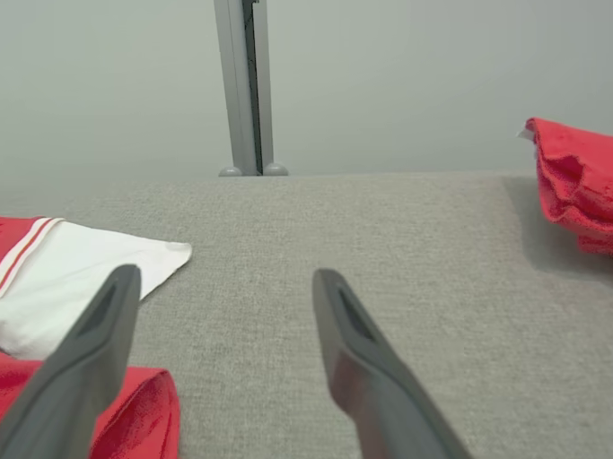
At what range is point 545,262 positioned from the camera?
26.2 centimetres

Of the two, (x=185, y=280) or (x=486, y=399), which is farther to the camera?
(x=185, y=280)

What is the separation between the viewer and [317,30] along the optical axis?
0.580 metres

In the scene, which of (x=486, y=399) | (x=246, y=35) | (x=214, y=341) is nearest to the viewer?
(x=486, y=399)

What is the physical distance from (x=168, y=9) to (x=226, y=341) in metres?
0.512

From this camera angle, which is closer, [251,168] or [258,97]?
[258,97]

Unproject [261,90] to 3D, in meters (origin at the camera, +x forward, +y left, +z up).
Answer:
(0.622, 0.065, 0.197)

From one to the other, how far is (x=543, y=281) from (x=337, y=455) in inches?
5.99

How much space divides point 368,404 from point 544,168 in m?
0.252

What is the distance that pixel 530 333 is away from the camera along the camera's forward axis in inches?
8.52

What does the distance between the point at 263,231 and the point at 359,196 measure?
9.0cm

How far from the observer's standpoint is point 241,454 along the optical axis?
15.8cm

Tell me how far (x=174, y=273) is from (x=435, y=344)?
0.143 metres

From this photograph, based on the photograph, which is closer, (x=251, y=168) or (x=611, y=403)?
(x=611, y=403)

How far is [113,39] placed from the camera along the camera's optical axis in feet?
1.890

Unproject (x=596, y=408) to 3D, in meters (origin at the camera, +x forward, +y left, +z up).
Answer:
(0.184, -0.112, -0.070)

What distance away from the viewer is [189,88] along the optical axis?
61.1 cm

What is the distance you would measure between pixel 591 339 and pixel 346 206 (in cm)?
16.5

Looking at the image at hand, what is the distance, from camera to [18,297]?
0.223m

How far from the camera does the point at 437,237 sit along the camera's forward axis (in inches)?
11.22

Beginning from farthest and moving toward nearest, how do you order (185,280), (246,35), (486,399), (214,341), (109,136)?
(109,136), (246,35), (185,280), (214,341), (486,399)

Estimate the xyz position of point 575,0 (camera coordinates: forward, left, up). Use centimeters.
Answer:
(56.1, -30.5, 26.3)

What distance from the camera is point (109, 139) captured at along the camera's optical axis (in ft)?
2.136
